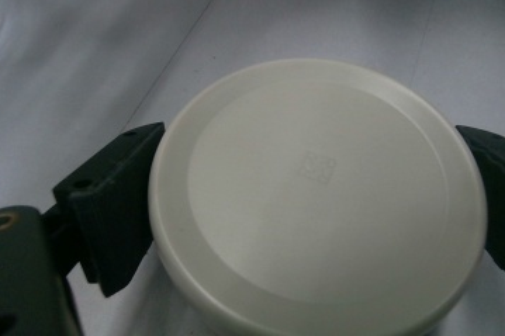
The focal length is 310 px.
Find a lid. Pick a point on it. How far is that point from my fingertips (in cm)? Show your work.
Where the fingertips would meet: pixel (302, 154), depth: about 10.8 cm
Lid: pixel (317, 191), depth: about 7.4 cm
Forward = object depth - fingertip depth = 7.4 - 10.8 = -3.4 cm
Right of the fingertips: about 0.2 cm
Down from the fingertips: about 1.1 cm
Distance = sqrt(forward^2 + right^2 + down^2) = sqrt((-3.4)^2 + 0.2^2 + 1.1^2) = 3.6 cm
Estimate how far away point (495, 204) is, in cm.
7.7
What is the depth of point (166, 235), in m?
0.07
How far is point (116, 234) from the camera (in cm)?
6.8
